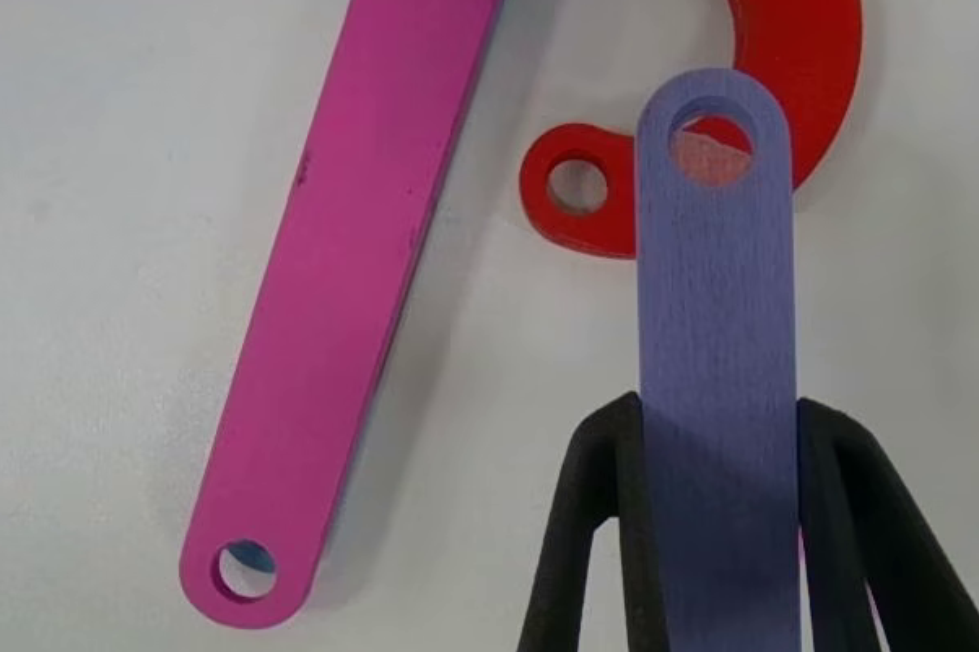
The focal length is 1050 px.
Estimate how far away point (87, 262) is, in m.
0.162
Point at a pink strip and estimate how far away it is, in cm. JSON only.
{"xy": [348, 243], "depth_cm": 15.5}
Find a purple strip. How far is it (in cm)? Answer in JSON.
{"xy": [716, 387], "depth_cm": 12.0}
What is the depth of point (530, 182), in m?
0.159
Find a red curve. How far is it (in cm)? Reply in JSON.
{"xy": [797, 13], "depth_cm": 16.3}
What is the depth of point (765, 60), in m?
0.163
